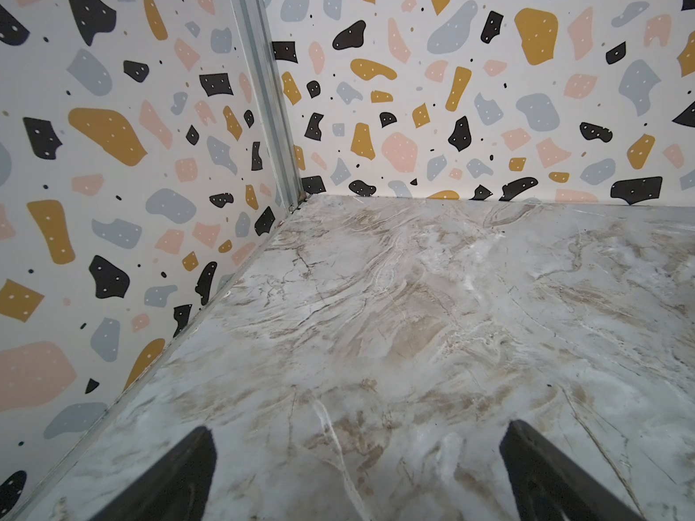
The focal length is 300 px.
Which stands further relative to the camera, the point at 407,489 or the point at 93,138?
the point at 93,138

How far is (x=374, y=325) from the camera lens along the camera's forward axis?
273mm

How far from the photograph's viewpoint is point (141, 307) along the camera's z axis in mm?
305

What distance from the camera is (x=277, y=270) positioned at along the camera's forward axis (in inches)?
14.36

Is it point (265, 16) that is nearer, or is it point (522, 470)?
point (522, 470)

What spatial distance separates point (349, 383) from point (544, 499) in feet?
0.55

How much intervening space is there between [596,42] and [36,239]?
1.923 ft

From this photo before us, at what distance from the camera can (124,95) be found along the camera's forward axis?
285mm

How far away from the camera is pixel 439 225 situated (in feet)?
1.30

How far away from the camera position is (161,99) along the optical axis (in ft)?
1.04

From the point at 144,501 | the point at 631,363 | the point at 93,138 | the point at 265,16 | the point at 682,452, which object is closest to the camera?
the point at 144,501

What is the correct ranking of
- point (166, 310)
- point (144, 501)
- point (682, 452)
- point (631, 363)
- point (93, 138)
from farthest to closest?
point (166, 310), point (93, 138), point (631, 363), point (682, 452), point (144, 501)

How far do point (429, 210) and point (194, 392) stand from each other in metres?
0.35

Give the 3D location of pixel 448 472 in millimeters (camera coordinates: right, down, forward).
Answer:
(61, 120, 173)

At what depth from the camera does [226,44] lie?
393 mm

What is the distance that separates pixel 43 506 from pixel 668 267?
537mm

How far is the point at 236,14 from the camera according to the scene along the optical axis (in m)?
0.41

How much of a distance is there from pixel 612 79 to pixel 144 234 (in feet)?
1.86

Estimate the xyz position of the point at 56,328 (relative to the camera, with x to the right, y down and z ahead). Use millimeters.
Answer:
(-230, 50, 244)

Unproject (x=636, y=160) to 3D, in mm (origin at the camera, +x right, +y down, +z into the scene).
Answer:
(393, -127, 390)

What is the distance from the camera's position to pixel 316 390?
22.9 cm

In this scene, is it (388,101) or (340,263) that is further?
(388,101)

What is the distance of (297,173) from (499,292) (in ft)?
1.27
